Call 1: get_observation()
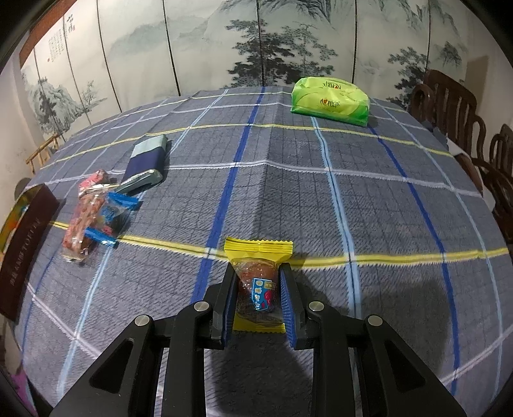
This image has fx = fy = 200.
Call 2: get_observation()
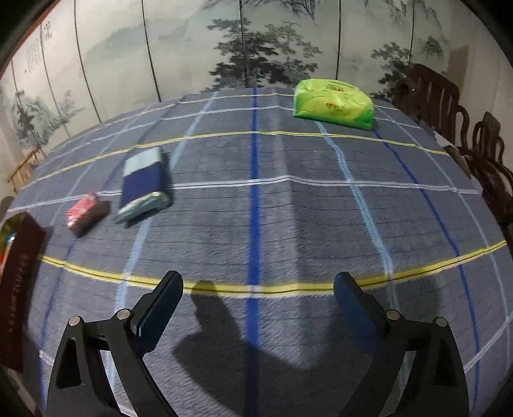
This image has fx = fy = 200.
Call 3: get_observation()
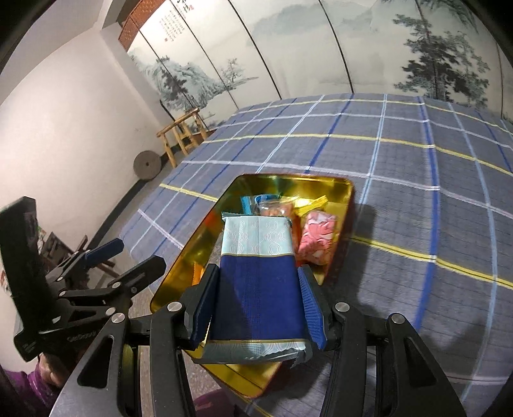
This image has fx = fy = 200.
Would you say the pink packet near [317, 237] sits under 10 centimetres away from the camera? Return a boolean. false
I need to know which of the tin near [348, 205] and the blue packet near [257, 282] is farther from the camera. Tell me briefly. That would be the tin.
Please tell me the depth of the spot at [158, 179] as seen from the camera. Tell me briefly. It's about 269.0 centimetres away.
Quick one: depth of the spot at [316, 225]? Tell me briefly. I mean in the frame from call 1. The camera is 15.5 centimetres from the spot at [316, 225].
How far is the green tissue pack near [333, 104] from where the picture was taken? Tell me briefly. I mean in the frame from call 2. It's about 26.0 centimetres away.
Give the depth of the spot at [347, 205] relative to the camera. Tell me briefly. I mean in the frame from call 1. It's about 16.7 centimetres away.
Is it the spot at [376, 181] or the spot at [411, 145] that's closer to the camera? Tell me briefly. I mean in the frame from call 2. The spot at [376, 181] is nearer the lens.
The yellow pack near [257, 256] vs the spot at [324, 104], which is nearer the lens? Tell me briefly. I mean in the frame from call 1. That would be the yellow pack near [257, 256].
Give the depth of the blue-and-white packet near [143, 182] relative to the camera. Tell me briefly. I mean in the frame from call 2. I'd estimate 18.4 centimetres.
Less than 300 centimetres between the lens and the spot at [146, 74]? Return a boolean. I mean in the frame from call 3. true
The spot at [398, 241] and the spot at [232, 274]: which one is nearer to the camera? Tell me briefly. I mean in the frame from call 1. The spot at [232, 274] is in front.
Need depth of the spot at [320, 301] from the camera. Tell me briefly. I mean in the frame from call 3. Somewhere near 7.8 centimetres.
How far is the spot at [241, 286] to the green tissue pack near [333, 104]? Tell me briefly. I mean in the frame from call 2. Approximately 29.3 centimetres.
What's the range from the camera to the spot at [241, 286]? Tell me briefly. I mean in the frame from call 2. Roughly 13.0 centimetres from the viewpoint.
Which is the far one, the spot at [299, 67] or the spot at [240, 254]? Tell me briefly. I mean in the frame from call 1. The spot at [299, 67] sits farther back.
